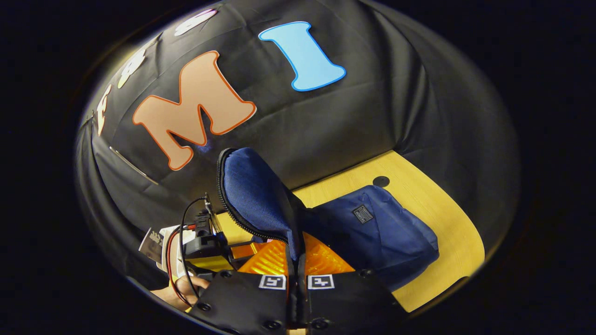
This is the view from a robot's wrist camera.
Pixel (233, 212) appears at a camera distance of 10.1 cm.
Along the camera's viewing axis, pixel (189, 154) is 37.5 cm out.
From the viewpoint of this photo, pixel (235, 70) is 25.6 cm away.
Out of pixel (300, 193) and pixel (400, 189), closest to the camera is pixel (400, 189).
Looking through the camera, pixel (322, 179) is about 52.0 cm away.
